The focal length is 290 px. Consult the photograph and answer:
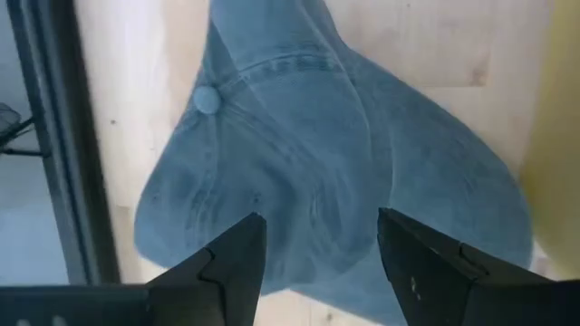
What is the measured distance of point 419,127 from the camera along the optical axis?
0.513ft

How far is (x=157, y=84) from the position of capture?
205mm

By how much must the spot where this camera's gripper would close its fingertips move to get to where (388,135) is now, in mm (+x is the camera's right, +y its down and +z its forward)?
(41, -35, 46)

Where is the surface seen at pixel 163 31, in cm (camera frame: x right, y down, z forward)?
(-8.6, -9.0, 19.4)

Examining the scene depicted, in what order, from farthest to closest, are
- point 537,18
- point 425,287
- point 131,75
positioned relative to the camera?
point 131,75 > point 537,18 > point 425,287

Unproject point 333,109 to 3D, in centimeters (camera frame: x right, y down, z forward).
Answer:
(2.1, -2.9, 14.8)

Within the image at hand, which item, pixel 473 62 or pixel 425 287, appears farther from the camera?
pixel 473 62

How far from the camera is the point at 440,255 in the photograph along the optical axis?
67 millimetres

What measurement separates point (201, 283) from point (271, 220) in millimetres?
97

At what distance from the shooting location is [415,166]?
0.514 feet

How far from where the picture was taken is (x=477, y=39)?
15.6cm

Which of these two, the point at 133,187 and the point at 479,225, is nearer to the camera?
the point at 479,225

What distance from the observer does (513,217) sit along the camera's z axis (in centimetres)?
15.6

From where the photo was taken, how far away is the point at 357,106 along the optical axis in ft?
0.49

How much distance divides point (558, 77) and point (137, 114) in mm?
259

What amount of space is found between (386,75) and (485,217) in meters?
0.09

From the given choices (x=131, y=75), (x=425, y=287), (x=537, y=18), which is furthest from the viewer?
(x=131, y=75)

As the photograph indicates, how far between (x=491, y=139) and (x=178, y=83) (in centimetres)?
19.9

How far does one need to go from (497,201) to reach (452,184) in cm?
2.6

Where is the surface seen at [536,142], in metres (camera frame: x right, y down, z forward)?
(0.134, -0.013, 0.159)

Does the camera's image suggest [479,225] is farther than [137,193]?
No

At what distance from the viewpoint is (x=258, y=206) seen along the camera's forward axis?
0.15 m

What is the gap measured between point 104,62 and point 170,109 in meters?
0.06

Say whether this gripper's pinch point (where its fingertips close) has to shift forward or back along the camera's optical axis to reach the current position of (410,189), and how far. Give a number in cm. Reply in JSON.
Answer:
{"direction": "forward", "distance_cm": 4.8}

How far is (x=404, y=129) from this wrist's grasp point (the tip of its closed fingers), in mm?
78

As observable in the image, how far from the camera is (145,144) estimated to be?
0.22m

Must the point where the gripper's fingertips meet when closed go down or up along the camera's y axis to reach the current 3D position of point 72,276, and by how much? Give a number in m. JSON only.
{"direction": "down", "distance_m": 0.081}
